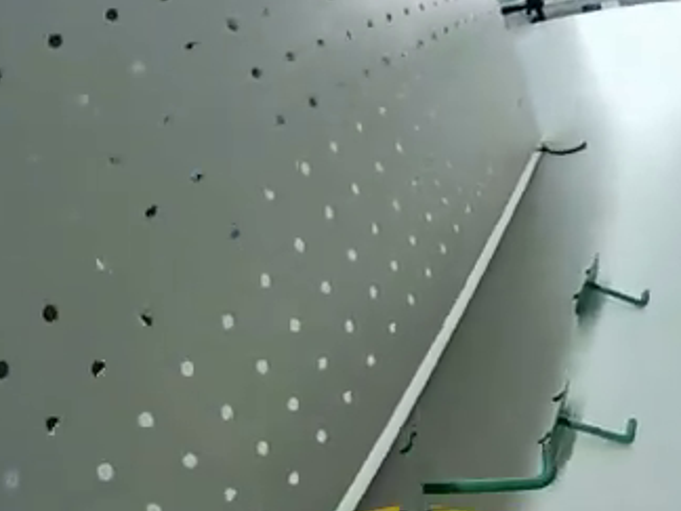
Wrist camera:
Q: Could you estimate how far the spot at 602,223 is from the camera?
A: 31.5 cm or so.
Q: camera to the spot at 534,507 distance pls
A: Its depth is about 16.6 cm.
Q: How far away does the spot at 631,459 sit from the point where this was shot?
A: About 15.8 cm from the camera.
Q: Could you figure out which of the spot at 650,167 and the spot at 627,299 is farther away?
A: The spot at 650,167 lies farther out.
